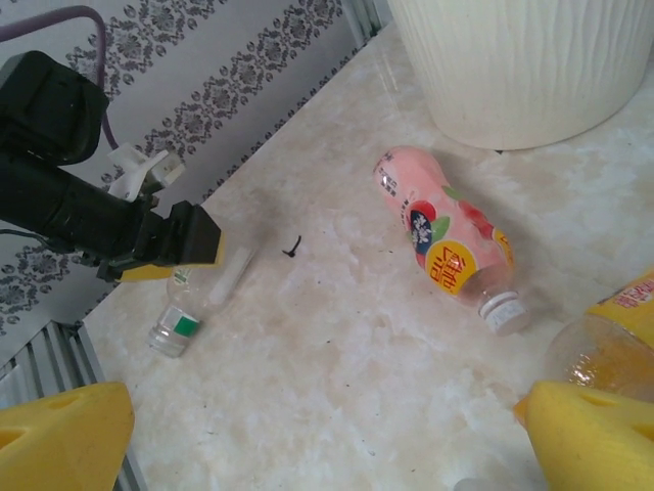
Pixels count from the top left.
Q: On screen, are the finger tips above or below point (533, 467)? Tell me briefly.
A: The finger tips appear above point (533, 467) in the photo.
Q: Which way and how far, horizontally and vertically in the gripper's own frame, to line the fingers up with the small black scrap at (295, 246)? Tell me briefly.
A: Move 3.6 cm to the left and 12.9 cm down.
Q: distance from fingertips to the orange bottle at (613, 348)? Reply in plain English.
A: Straight-line range from the fingertips to the orange bottle at (613, 348): 22.1 cm.
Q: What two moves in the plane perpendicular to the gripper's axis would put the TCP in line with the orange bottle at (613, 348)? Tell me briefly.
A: Shift 16.9 cm to the right and 8.2 cm down.
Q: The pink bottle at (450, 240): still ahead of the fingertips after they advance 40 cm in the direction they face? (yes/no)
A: no
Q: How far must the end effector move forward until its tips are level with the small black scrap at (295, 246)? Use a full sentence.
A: Along the tool axis, the small black scrap at (295, 246) sits beyond the tool tip by 35.9 cm.
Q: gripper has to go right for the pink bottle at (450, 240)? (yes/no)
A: yes
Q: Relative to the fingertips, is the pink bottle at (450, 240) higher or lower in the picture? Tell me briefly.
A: In the picture, the pink bottle at (450, 240) appears higher than the fingertips.
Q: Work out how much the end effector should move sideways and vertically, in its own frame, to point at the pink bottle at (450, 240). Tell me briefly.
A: You'd move 9.6 cm to the right and 5.7 cm down.
